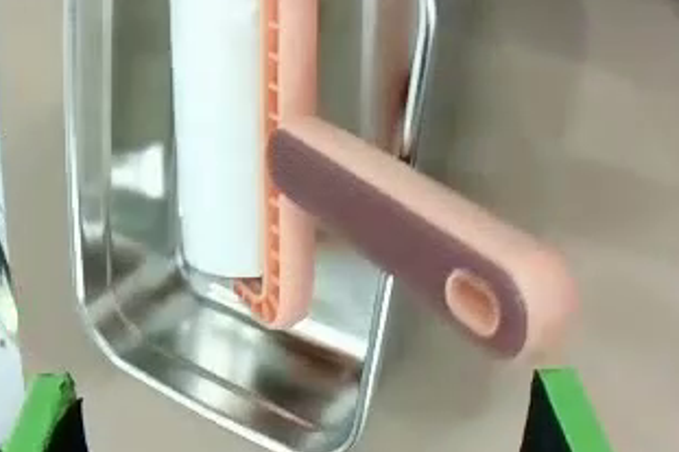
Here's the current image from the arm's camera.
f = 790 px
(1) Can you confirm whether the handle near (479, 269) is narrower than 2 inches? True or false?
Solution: true
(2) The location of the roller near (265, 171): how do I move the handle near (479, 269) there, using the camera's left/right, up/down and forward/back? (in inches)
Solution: left 1.9 inches, up 0.8 inches, forward 3.5 inches
